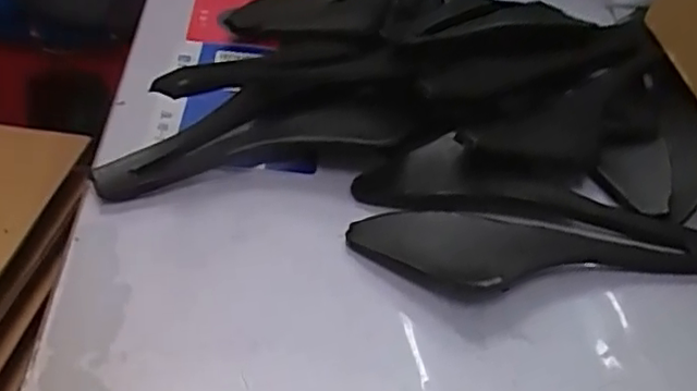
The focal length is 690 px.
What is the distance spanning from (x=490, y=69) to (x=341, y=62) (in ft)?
0.360

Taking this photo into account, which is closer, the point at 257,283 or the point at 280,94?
the point at 257,283

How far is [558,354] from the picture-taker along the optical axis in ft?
1.245

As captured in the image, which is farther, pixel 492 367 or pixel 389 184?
pixel 389 184

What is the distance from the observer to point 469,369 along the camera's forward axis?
0.364 m

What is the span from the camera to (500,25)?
545mm

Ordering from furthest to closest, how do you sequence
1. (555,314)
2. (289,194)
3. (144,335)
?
(289,194)
(555,314)
(144,335)

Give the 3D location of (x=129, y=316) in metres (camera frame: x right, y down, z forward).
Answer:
(-0.118, 0.065, 0.365)

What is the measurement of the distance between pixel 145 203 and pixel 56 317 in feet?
0.328

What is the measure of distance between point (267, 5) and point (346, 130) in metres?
0.221

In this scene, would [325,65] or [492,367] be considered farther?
[325,65]

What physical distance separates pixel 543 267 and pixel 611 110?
0.159m

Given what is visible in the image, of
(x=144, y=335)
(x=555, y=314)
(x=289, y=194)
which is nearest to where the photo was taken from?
(x=144, y=335)

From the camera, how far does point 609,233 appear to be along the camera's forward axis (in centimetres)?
44.1

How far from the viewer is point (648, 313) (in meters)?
0.408

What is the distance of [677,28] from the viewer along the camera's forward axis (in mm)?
559

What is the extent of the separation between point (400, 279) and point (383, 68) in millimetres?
159

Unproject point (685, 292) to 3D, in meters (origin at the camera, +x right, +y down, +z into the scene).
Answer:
(0.203, 0.058, 0.423)

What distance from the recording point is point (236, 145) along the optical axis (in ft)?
1.467

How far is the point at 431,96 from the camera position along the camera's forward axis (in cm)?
47.1

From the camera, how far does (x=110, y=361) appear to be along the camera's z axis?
0.344 m

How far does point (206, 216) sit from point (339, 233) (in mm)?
83

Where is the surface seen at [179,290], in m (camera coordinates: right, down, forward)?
(-0.095, 0.053, 0.384)
